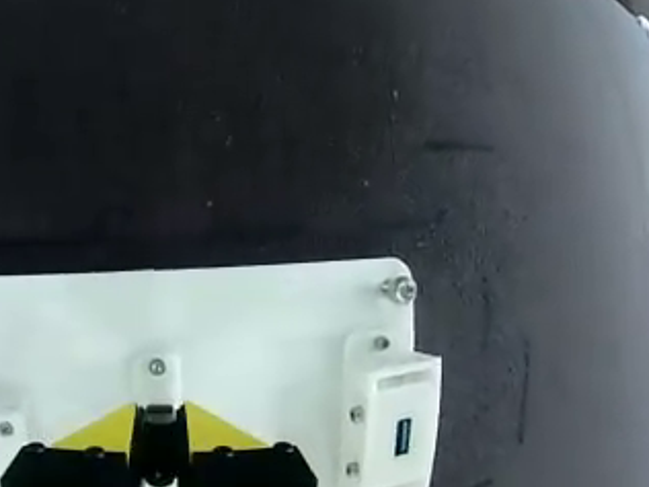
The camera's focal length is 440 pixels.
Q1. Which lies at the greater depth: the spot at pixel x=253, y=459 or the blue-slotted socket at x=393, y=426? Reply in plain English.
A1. As for the spot at pixel x=253, y=459 and the blue-slotted socket at x=393, y=426, the farther away is the blue-slotted socket at x=393, y=426.

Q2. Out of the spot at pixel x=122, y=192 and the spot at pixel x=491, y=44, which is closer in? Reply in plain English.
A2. Comparing how far the spot at pixel x=122, y=192 and the spot at pixel x=491, y=44 are from the camera, the nearer is the spot at pixel x=122, y=192.

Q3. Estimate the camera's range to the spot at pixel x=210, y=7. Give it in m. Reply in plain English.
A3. The range from the camera to the spot at pixel x=210, y=7 is 0.15 m.

